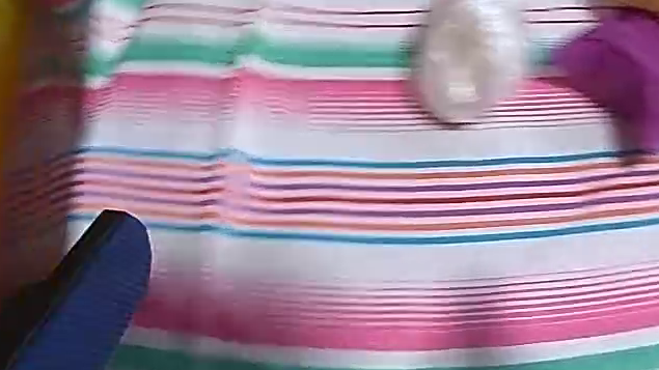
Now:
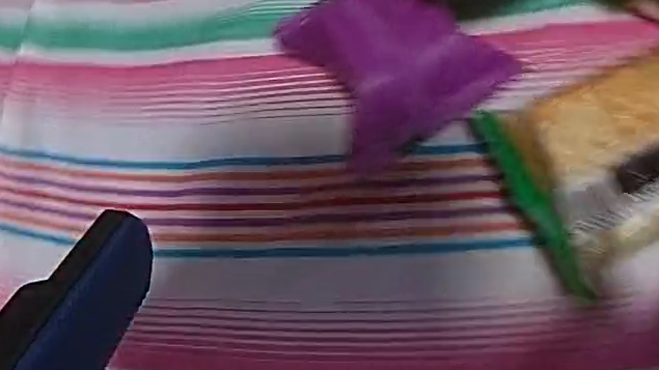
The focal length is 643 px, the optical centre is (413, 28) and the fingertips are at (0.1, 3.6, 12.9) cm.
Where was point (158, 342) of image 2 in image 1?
[477, 319]
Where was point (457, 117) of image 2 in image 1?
out of view
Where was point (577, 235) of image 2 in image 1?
out of view
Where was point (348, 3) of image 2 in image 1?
[613, 33]
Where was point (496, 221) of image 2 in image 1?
out of view
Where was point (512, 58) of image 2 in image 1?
out of view
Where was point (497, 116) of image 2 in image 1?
out of view
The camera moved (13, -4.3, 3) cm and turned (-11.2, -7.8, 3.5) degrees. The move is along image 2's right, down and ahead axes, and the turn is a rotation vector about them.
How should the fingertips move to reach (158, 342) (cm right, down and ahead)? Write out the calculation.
Same point in image 1: (477, 319)
Lens distortion: too large to triangulate
Depth ≈ 17.2 cm
Right of the camera ≈ -8.0 cm
Down from the camera ≈ 9.8 cm
From the fingertips = (right, down, depth) − fingertips = (-8.0, 9.8, 17.2) − (0.1, 3.6, 12.9) = (-8.1, 6.2, 4.3) cm
Between the fingers? no
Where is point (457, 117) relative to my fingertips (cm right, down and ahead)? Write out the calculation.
Same point in image 1: out of view, so can't triangulate
Depth ≈ 18.3 cm
Right of the camera = (x − centre x) × depth ÷ focal length = (457 − 413) × 18.3 ÷ 643 = 1.3 cm
Down from the camera = (y − centre y) × depth ÷ focal length = (117 − 28) × 18.3 ÷ 643 = 2.5 cm
From the fingertips = (right, down, depth) − fingertips = (1.3, 2.5, 18.3) − (0.1, 3.6, 12.9) = (1.2, -1.1, 5.4) cm
Between the fingers? no
